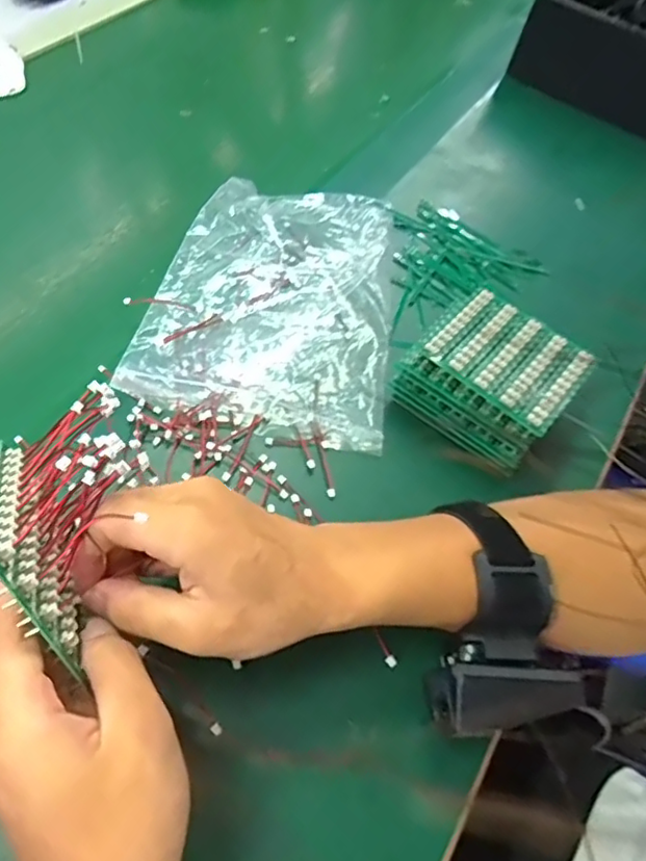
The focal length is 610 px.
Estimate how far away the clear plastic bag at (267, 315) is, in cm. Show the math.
Edges: (110, 378), (387, 376)
True size ≈ 20.8 cm
Size in the image = √((387 - 110)² + (378 - 376)²) = 277 px
Depth = focal length · true size / size in the image = 610 · 20.8 / 277 = 45.8 cm
